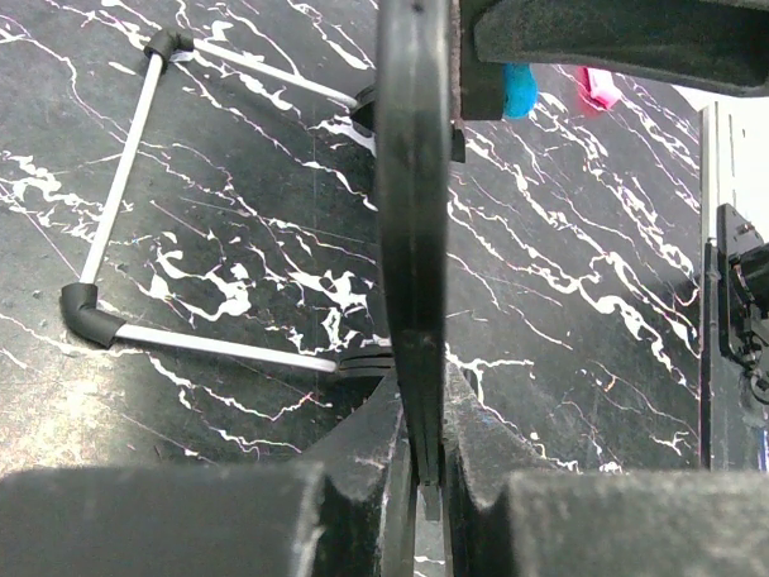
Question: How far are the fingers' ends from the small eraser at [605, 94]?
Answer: 438 millimetres

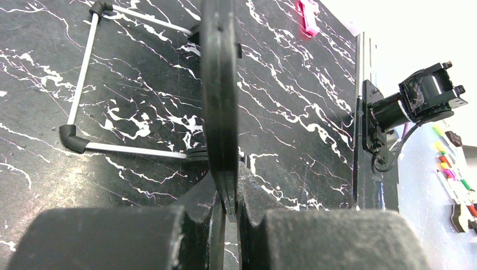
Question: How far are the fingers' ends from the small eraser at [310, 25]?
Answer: 440 millimetres

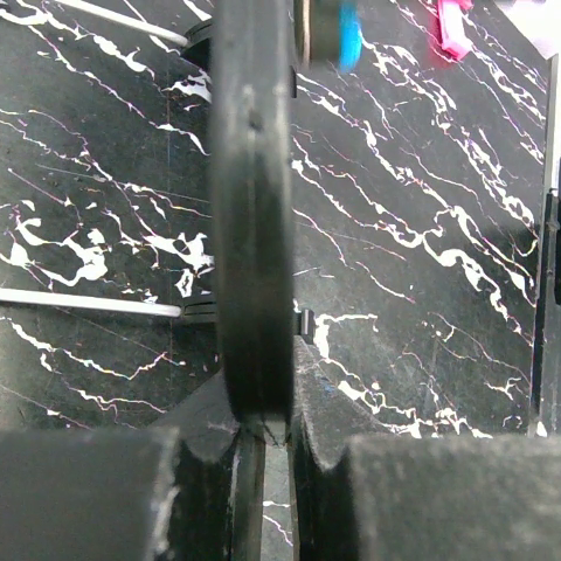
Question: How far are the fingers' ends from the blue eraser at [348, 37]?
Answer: 156 millimetres

